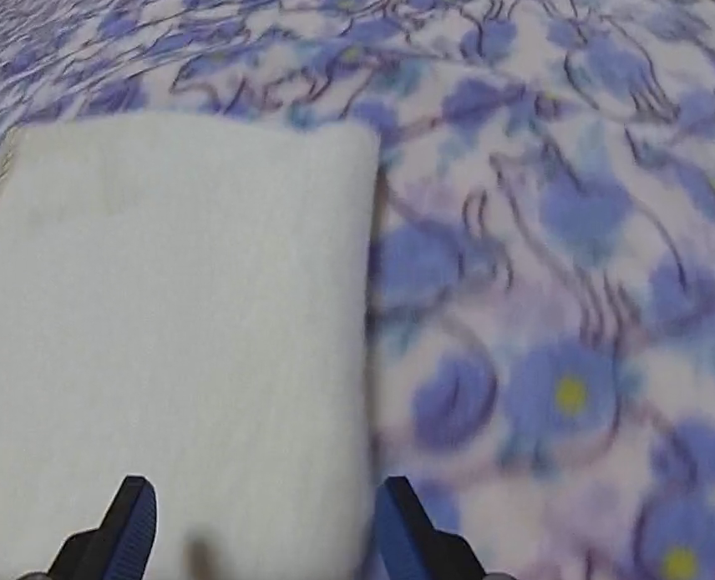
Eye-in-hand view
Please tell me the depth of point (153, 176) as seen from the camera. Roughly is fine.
Point (153, 176) sits about 25 centimeters away.
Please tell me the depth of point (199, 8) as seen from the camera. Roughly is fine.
Point (199, 8) sits about 42 centimeters away.
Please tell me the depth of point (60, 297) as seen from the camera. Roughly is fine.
Point (60, 297) sits about 22 centimeters away.
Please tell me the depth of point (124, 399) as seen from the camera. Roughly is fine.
Point (124, 399) sits about 18 centimeters away.
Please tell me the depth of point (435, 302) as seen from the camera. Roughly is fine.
Point (435, 302) sits about 20 centimeters away.
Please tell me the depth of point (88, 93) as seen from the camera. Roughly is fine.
Point (88, 93) sits about 35 centimeters away.
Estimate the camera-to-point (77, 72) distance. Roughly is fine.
Looks like 39 centimeters.
